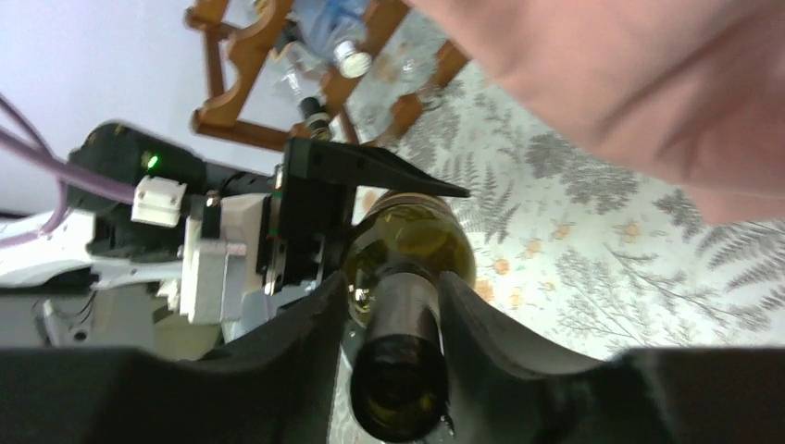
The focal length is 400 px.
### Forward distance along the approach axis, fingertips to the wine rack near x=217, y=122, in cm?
Approx. 31.0 centimetres.

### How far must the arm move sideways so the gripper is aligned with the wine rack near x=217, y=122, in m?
Left by 0.209 metres.

